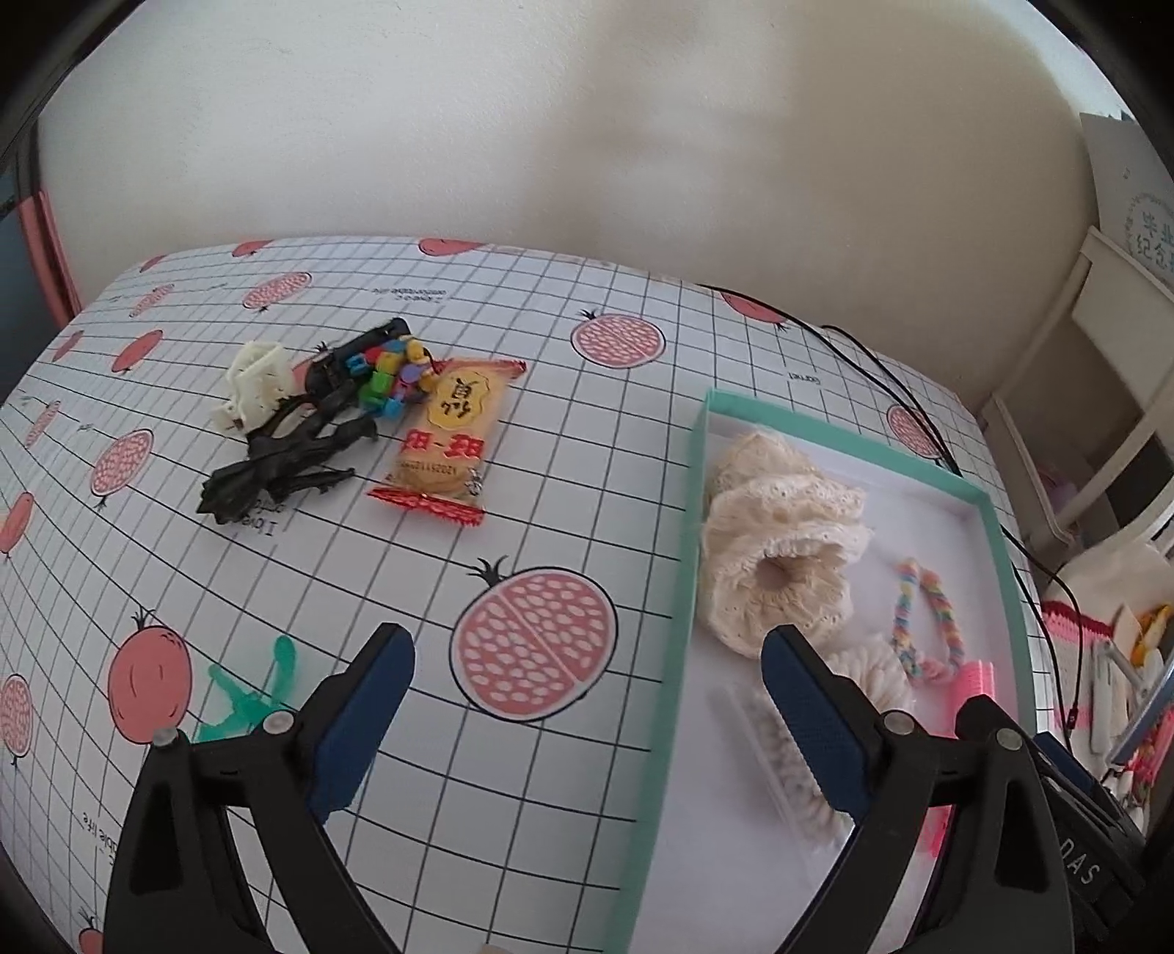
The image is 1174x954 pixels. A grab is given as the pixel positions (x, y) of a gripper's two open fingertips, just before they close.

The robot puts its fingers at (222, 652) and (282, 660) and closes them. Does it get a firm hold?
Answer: No

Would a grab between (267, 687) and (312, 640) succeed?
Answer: No

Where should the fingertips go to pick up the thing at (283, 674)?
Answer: [[264, 649], [316, 679]]

